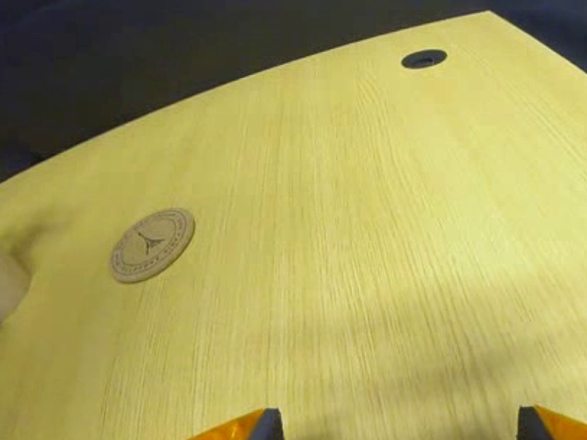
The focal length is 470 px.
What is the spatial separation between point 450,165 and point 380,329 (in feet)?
0.513

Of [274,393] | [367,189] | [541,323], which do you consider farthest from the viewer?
[367,189]

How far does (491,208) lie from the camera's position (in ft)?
0.909

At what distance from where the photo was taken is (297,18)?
553 millimetres

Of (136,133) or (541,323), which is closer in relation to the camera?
(541,323)

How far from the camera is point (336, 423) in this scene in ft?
0.687

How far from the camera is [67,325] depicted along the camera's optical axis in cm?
35.3

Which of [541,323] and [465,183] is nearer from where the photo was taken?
[541,323]

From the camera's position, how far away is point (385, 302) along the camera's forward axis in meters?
0.255

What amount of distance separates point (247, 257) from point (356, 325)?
111mm

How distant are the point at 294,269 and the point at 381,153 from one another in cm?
13.6

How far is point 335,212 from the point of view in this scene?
33.2cm

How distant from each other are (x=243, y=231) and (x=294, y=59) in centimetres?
35.9

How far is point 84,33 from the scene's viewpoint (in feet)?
1.741

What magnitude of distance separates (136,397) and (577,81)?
1.496 ft

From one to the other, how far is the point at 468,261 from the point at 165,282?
221mm

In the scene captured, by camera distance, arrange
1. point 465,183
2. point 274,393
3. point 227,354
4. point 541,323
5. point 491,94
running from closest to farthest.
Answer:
1. point 541,323
2. point 274,393
3. point 227,354
4. point 465,183
5. point 491,94

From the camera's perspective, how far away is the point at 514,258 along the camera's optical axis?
0.788ft

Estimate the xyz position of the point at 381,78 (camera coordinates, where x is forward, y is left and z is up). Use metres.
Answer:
(0.475, -0.091, 0.174)

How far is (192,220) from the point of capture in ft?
1.294

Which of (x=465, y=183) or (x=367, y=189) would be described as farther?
(x=367, y=189)

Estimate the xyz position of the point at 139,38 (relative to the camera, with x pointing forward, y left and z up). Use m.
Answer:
(0.550, 0.214, 0.267)

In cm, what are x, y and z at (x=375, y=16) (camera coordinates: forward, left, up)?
(55.4, -9.8, 30.5)
